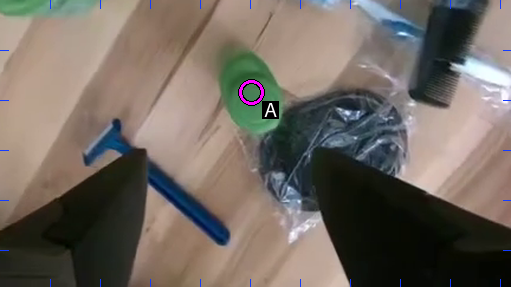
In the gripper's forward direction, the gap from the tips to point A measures 4 centimetres.
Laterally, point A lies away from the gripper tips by 1 centimetre right.
